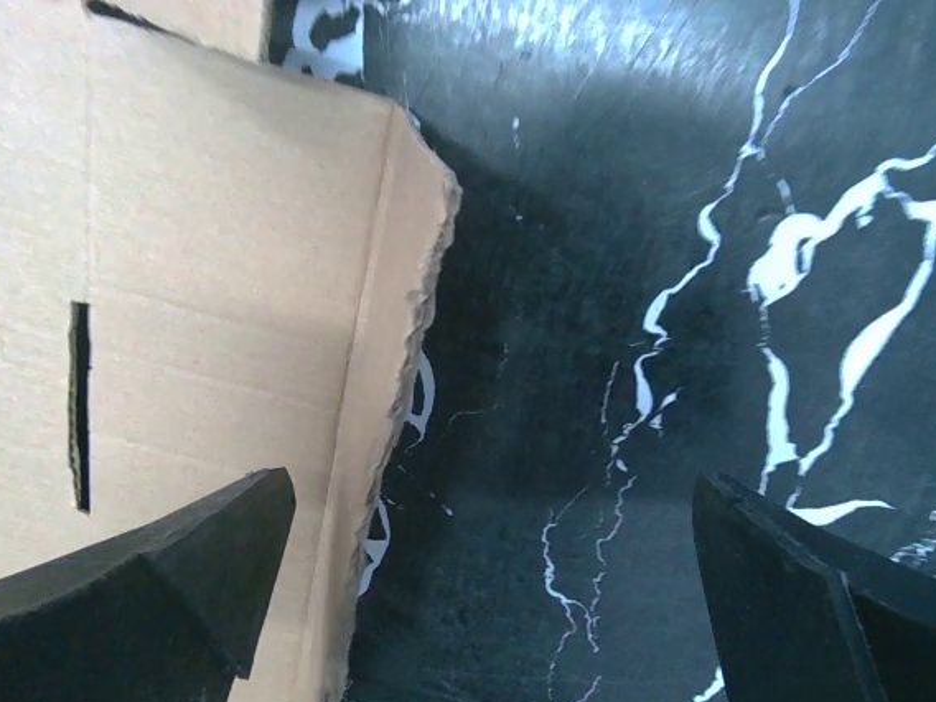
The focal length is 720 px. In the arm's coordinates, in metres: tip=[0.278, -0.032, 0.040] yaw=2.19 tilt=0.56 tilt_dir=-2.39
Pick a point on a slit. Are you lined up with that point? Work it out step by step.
Slit: at (78, 402)
Where the gripper would land: (499, 440)
Gap right in the picture ~ -0.105 m
Gap up in the picture ~ 0.007 m
Picture right, in the arm's axes = (cos(yaw), sin(yaw)) = (cos(2.19), sin(2.19)) = (-0.580, 0.814)
Picture up, in the arm's axes = (-sin(yaw), cos(yaw)) = (-0.814, -0.580)
Move = gap right * picture right + gap up * picture up = -0.105 * (-0.580, 0.814) + 0.007 * (-0.814, -0.580) = (0.055, -0.090) m
Goal = tip + move = (0.278, -0.032) + (0.055, -0.090) = (0.333, -0.122) m
Distance to move = sqrt(0.055**2 + (-0.090)**2) = 0.105 m
Lined up (within 0.02 m)? 0.105 >= 0.02, so no
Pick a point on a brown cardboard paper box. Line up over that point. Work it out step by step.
Brown cardboard paper box: at (93, 165)
Where the gripper would land: (499, 440)
Gap right in the picture ~ -0.089 m
Gap up in the picture ~ 0.063 m
Picture right, in the arm's axes = (cos(yaw), sin(yaw)) = (cos(2.19), sin(2.19)) = (-0.580, 0.814)
Picture up, in the arm's axes = (-sin(yaw), cos(yaw)) = (-0.814, -0.580)
Move = gap right * picture right + gap up * picture up = -0.089 * (-0.580, 0.814) + 0.063 * (-0.814, -0.580) = (0.000, -0.109) m
Goal = tip + move = (0.278, -0.032) + (0.000, -0.109) = (0.278, -0.141) m
Distance to move = sqrt(0.000**2 + (-0.109)**2) = 0.109 m
Lined up before moving (within 0.02 m)? 0.109 >= 0.02, so no
